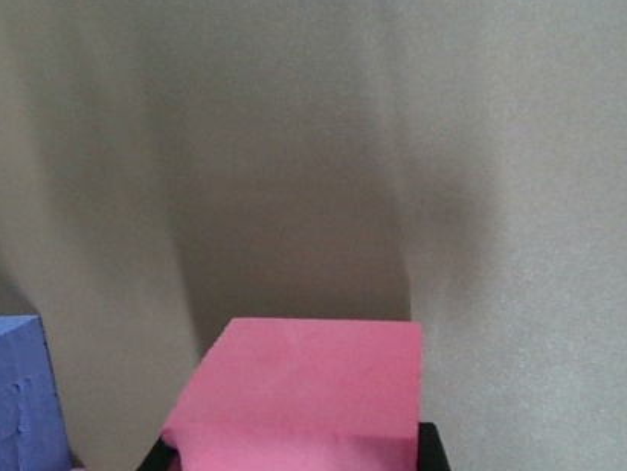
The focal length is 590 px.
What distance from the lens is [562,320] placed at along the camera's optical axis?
0.597 feet

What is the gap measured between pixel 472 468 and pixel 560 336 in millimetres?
55

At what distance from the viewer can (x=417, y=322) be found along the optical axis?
6.79 inches

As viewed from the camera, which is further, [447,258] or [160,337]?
[160,337]

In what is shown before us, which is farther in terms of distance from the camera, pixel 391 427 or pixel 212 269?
pixel 212 269

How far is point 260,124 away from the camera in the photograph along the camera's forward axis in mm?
188

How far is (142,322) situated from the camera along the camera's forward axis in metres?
0.210

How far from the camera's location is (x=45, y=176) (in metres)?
0.206

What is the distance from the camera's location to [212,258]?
0.657 ft

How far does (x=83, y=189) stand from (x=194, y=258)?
0.147 feet

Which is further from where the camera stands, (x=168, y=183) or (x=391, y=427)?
(x=168, y=183)

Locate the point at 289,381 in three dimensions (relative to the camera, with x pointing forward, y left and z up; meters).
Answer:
(0.147, 0.006, -0.037)

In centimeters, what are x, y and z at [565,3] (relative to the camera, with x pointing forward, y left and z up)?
(16.5, -7.2, 6.6)

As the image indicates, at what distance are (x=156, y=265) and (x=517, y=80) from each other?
13.1 cm

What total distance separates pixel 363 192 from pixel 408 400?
2.81 inches

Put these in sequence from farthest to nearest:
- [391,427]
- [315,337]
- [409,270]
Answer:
[409,270]
[315,337]
[391,427]

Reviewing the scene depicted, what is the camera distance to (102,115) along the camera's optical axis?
7.79 inches

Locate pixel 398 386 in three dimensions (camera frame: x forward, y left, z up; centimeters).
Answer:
(14.3, -2.1, -3.7)

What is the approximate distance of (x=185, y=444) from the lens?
135mm

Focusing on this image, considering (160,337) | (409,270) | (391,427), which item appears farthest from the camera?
(160,337)

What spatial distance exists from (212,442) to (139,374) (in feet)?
0.297

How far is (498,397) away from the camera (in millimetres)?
190

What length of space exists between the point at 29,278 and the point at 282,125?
0.108 meters
